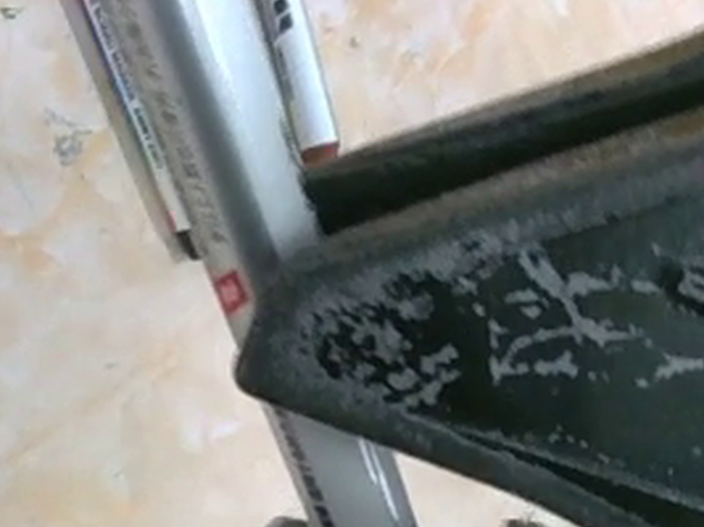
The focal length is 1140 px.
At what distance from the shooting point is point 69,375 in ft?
0.765

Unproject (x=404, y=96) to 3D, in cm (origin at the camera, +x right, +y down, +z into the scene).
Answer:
(1.6, -4.8, 34.4)

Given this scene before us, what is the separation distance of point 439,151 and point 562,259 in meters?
0.016

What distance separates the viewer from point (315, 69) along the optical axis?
299mm

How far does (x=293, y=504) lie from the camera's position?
27.4cm

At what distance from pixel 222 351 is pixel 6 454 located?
0.063 meters

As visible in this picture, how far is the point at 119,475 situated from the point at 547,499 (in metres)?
0.155

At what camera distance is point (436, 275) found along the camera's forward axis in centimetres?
9.2

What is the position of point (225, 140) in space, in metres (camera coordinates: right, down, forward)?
(-0.010, -0.009, 0.090)

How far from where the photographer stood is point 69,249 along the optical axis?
0.240 m

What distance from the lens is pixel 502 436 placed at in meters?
0.099

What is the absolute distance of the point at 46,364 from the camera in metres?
0.230

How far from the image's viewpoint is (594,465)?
100mm

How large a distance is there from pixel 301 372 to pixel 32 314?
14.6 centimetres

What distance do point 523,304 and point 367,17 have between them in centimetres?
25.5

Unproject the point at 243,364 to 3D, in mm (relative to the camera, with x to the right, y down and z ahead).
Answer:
(-9, 9, 96)

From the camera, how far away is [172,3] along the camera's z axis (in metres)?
0.085
